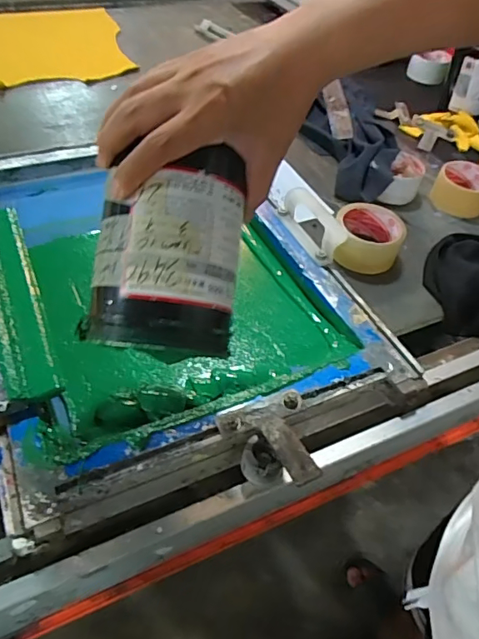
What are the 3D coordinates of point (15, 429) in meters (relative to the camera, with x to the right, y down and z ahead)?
(-0.191, 0.094, 0.422)

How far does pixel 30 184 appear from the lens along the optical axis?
709 mm

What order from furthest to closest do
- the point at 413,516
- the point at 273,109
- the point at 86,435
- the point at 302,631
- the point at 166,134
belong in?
the point at 413,516, the point at 302,631, the point at 86,435, the point at 273,109, the point at 166,134

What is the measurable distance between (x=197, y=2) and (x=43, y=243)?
1012 millimetres

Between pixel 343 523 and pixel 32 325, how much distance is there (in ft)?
3.685

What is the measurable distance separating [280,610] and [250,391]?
90.5 centimetres

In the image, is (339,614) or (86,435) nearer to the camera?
(86,435)

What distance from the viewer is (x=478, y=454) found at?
1473mm

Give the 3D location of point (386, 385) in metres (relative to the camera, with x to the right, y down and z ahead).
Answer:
(0.150, 0.067, 0.511)

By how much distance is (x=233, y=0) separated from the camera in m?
1.335

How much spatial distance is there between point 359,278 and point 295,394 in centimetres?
26.7

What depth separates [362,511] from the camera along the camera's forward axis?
137.5 cm

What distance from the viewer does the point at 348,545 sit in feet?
4.269

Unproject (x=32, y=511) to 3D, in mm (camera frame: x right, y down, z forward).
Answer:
(-157, 146, 377)

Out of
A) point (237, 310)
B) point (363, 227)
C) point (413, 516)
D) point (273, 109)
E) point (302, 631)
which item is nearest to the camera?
point (273, 109)

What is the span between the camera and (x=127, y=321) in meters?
0.320

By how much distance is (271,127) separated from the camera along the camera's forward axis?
0.343 meters

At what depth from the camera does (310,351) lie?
0.542 m

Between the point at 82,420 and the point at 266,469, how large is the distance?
0.583 ft

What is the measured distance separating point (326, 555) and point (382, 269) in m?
0.886

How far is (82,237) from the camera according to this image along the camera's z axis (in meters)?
0.621

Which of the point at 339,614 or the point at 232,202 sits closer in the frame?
the point at 232,202

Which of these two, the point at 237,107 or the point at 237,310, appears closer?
the point at 237,107
